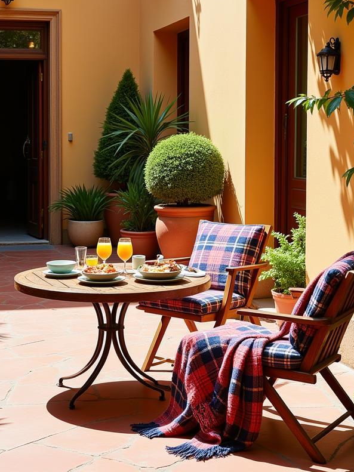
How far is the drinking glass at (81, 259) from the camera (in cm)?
394.9
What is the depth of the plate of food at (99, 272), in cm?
379.9
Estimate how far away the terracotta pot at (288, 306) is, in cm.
517.6
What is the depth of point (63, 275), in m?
4.016
